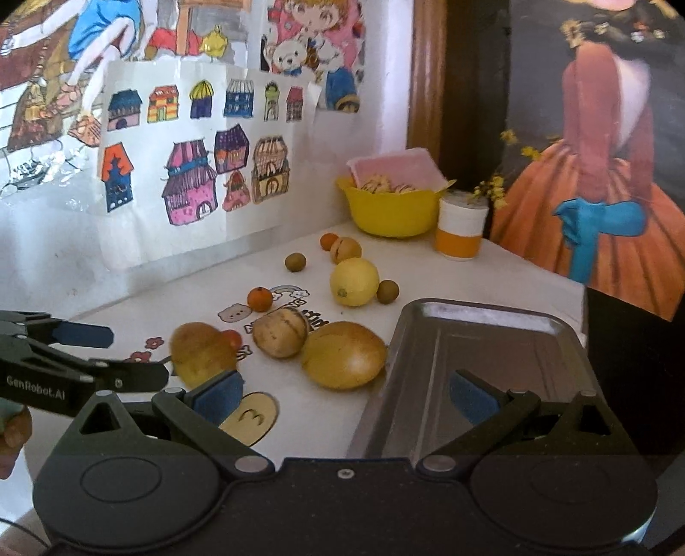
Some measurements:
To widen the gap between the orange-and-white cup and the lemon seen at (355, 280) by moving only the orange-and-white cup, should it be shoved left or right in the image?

right

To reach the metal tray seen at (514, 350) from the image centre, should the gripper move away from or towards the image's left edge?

away from

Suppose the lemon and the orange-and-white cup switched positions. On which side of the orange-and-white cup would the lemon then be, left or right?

right

